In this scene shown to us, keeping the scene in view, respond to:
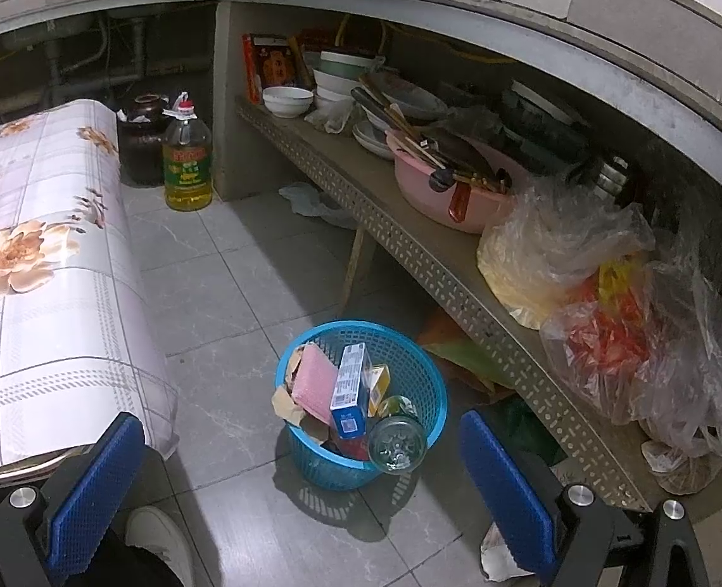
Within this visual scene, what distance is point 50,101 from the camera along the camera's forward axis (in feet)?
3.244

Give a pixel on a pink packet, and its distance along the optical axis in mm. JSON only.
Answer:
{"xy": [313, 387], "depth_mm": 511}

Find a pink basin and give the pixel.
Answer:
(442, 201)

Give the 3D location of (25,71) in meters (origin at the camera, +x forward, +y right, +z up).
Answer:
(0.899, -1.250, 0.908)

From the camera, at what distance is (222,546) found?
49.8cm

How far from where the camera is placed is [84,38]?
90.7 centimetres

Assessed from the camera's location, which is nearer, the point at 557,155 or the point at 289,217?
the point at 557,155

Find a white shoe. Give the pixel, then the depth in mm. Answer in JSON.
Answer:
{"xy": [170, 548], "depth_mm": 424}

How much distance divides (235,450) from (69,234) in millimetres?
496

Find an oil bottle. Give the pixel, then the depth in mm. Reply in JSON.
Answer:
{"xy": [187, 160], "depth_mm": 1020}

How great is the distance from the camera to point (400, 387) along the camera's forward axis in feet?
2.124

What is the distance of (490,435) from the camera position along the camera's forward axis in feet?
0.318

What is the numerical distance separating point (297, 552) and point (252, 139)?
3.552ft

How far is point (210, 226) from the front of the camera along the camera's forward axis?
3.555 ft

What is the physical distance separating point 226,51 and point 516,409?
1124 mm

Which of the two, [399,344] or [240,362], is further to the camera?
[240,362]

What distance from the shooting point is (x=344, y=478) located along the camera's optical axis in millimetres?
532

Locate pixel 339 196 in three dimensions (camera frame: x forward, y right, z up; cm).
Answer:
(70.1, -3.6, 17.9)

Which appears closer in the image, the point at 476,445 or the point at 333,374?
the point at 476,445

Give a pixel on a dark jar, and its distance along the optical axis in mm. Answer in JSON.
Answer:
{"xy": [141, 141], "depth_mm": 1051}

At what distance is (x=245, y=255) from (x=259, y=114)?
0.381 m

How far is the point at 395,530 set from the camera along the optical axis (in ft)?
1.913

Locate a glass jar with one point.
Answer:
(396, 444)
